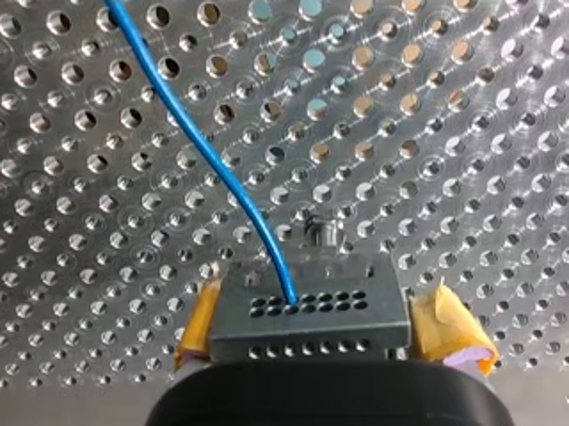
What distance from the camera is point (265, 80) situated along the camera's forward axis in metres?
0.227

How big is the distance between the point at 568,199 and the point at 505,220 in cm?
2.9

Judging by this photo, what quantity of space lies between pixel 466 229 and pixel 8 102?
0.213 meters

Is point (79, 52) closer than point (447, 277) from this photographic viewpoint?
Yes

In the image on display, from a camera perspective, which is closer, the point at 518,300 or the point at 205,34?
the point at 205,34

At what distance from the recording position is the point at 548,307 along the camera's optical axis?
272mm

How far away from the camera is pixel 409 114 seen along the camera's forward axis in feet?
0.752

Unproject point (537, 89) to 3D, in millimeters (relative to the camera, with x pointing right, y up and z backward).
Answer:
(106, 52, -221)

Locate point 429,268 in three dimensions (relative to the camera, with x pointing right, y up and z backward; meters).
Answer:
(0.073, -0.028, -0.265)

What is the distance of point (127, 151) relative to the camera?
24.6 cm

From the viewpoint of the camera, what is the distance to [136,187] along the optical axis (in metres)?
0.254

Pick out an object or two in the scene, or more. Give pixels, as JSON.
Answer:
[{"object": "connector", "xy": [310, 313]}, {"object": "blue cable", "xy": [210, 160]}]

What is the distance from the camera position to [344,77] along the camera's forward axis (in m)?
0.224

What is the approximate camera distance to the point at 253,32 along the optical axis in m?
0.219

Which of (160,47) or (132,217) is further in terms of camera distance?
(132,217)

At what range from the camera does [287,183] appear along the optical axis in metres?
0.248

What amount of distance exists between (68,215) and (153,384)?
0.113 meters

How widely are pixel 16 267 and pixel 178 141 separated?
11.2cm
